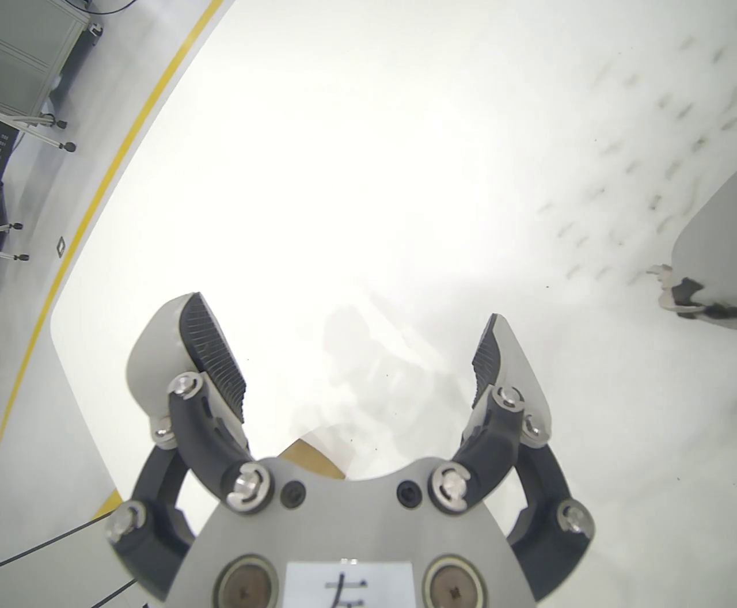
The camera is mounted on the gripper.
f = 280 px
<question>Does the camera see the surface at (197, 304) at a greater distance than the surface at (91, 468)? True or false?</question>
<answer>false</answer>
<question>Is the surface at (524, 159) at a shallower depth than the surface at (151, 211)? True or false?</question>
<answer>true</answer>
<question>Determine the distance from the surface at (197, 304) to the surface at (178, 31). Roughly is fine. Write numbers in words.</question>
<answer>two hundred nineteen centimetres</answer>
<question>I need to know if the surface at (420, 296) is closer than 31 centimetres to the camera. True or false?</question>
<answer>true</answer>
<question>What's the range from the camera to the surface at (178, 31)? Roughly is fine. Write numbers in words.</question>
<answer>one hundred thirty-eight centimetres</answer>
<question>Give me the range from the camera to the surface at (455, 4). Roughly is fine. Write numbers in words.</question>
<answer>seventeen centimetres</answer>
